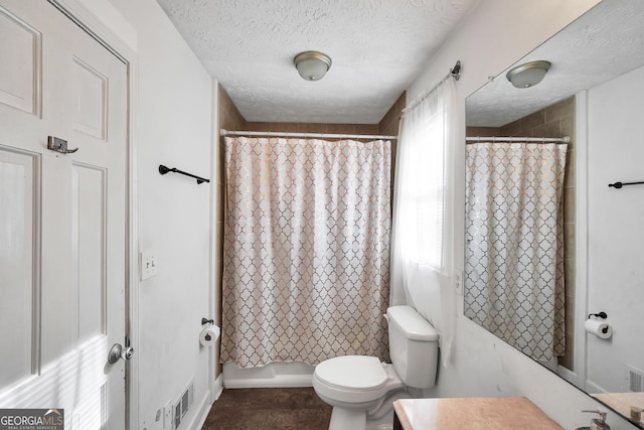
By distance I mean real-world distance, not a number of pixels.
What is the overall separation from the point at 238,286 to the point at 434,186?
1.60 m

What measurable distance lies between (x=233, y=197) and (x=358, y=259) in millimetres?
1113

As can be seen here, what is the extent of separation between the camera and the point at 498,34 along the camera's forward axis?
1.19m

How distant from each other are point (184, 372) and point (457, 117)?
2.08 meters

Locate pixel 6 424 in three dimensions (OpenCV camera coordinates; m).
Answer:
(-0.75, 0.50, 0.68)

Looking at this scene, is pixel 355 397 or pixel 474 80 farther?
pixel 355 397

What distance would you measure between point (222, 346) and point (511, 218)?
219 cm

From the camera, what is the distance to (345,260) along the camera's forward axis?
2326 mm

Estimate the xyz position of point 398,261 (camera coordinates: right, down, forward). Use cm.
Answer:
(59, 35, 220)

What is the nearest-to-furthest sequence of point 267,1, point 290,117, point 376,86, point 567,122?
1. point 567,122
2. point 267,1
3. point 376,86
4. point 290,117

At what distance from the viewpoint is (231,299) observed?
230 centimetres

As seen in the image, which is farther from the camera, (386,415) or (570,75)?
(386,415)

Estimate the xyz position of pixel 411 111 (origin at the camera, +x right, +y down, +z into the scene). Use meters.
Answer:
(0.62, -0.73, 2.01)

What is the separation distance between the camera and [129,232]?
3.74ft

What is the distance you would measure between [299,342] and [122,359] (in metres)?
1.45

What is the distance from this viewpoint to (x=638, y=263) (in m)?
0.67

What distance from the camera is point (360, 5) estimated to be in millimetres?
1347

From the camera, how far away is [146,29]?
1261 millimetres

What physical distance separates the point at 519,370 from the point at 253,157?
2.04 meters

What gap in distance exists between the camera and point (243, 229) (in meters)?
2.25

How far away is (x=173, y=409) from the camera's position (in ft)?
5.04

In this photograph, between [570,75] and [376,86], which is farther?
[376,86]

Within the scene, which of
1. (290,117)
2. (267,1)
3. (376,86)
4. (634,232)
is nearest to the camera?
(634,232)
